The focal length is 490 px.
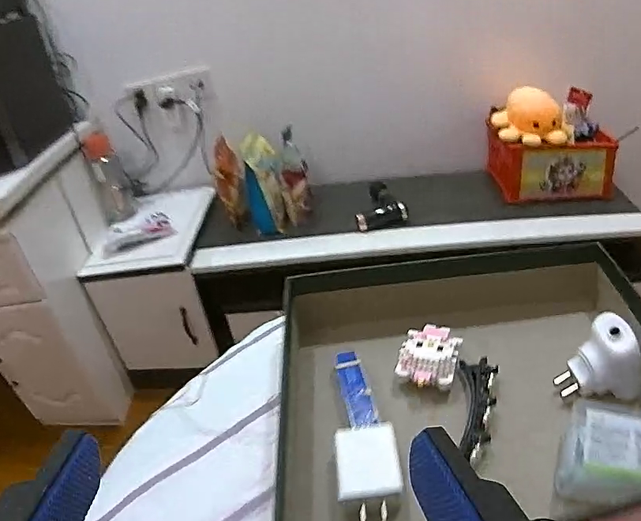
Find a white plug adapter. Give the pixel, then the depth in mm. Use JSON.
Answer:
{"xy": [609, 357], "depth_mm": 291}

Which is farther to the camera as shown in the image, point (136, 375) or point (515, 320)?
point (136, 375)

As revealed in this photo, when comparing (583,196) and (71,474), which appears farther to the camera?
(583,196)

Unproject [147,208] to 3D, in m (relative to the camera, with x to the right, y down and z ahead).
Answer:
(-0.489, -0.156, 1.323)

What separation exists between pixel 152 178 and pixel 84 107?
0.303 meters

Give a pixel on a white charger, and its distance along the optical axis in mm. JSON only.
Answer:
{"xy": [367, 462], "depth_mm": 279}

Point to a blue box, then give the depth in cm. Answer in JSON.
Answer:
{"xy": [357, 397], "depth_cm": 33.2}

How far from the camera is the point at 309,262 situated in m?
1.101

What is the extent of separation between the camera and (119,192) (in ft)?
4.203

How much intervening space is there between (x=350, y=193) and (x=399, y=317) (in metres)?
0.942

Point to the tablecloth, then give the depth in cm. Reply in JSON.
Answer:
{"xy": [183, 494], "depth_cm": 29.5}

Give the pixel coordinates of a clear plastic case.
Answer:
(624, 448)

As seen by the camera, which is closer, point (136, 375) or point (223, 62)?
point (223, 62)

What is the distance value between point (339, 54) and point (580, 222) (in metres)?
0.739

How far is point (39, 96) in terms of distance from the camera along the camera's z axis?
106.7 centimetres

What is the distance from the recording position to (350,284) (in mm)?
398

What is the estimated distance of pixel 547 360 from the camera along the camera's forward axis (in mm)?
354

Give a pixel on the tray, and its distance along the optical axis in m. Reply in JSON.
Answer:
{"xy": [532, 311], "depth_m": 0.398}

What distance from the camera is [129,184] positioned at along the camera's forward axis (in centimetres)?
138.4

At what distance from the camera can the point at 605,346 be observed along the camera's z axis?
0.294 meters

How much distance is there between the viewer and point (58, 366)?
1099mm

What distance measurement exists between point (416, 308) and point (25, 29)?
120.2cm

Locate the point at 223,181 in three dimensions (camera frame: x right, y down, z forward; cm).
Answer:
(-24.1, -20.3, 120.6)
